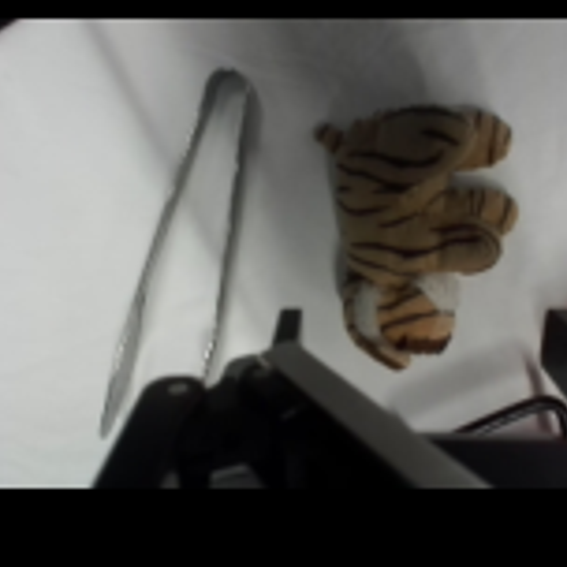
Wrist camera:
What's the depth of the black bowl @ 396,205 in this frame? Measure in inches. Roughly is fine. no black bowl in this image
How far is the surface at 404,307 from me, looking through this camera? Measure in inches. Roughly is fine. 9
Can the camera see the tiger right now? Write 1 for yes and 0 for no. 1
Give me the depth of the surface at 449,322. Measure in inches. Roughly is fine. 9
